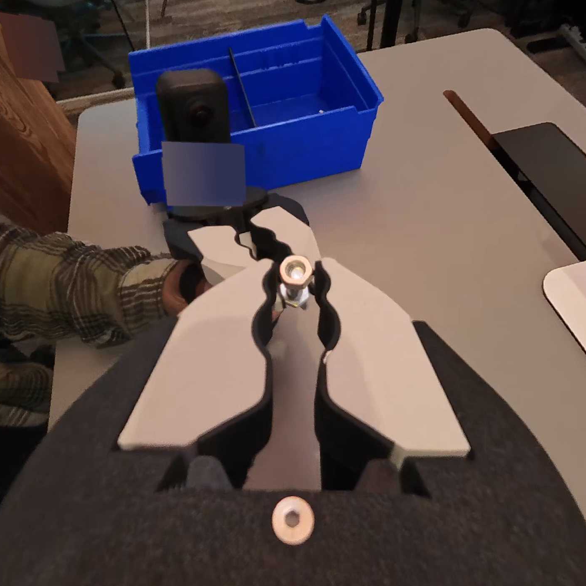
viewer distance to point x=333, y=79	0.479 meters
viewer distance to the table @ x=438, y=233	0.402 meters
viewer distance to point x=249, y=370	0.078 meters
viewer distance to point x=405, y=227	0.409 meters
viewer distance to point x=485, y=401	0.072 meters
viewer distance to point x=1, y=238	0.326 meters
